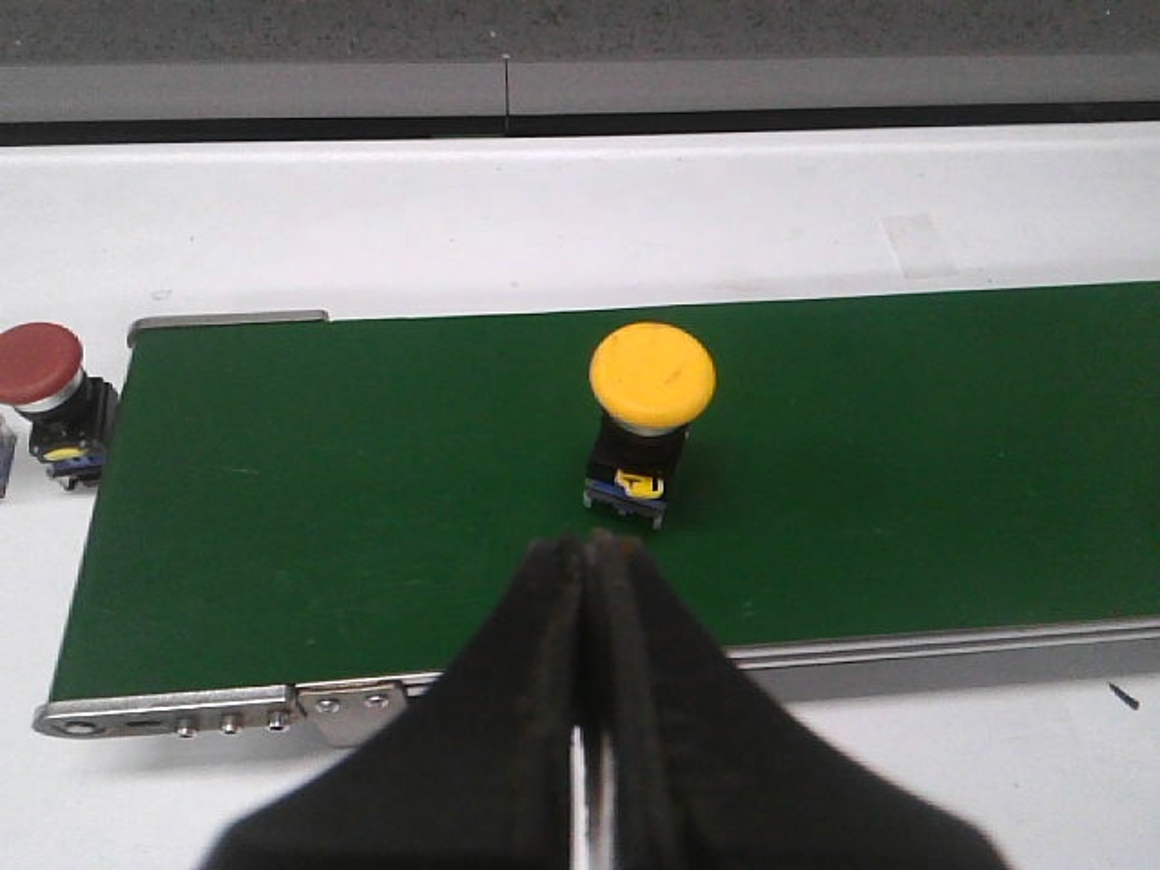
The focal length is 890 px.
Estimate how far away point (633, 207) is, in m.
0.505
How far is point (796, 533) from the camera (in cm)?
31.9
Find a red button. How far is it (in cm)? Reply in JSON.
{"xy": [38, 352], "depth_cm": 34.3}
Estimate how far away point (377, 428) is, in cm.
33.8
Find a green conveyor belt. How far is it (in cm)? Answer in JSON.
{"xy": [328, 493], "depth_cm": 32.2}
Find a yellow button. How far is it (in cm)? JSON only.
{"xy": [649, 372], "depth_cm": 26.7}
